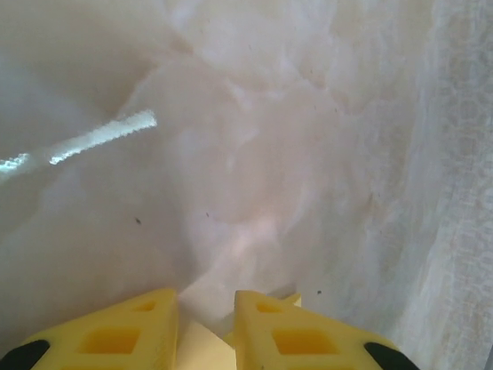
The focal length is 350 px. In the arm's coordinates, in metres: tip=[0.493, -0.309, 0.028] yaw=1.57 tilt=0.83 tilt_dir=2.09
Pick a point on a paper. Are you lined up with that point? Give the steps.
Paper: at (202, 362)
Going straight down, the gripper lands at: (188, 297)
Offset right in the picture ≈ 0.006 m
Offset up in the picture ≈ -0.022 m
Picture right, in the arm's axes = (cos(yaw), sin(yaw)) = (cos(1.57), sin(1.57)) = (0.001, 1.000)
Picture up, in the arm's axes = (-sin(yaw), cos(yaw)) = (-1.000, 0.001)
Move = offset right · picture right + offset up · picture up = 0.006 · (0.001, 1.000) + (-0.022) · (-1.000, 0.001) = (0.022, 0.006) m
Target = tip + move = (0.493, -0.309) + (0.022, 0.006) = (0.515, -0.303) m
Length of the move = √(0.022² + 0.006²) = 0.023 m
Lined up (within 0.02 m)? 0.023 ≥ 0.02, so no
